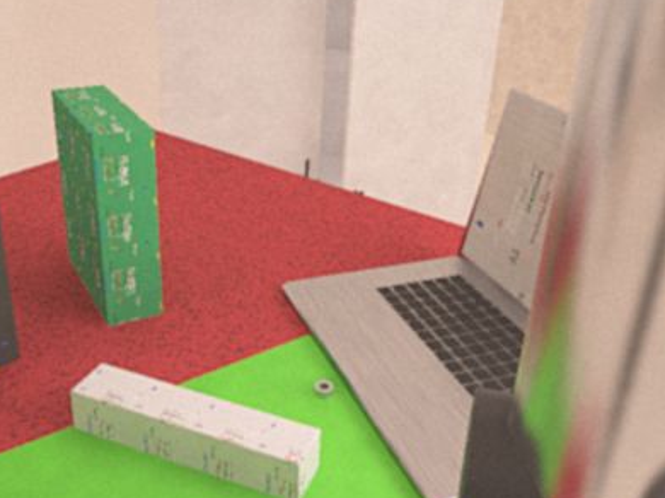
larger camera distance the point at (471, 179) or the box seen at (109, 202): The point at (471, 179)
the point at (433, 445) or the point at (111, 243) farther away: The point at (111, 243)
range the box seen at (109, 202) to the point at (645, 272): 0.59 metres
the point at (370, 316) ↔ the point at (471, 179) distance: 1.22 metres
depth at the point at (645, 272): 0.24 metres
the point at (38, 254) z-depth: 0.93 metres
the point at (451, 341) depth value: 0.78 metres
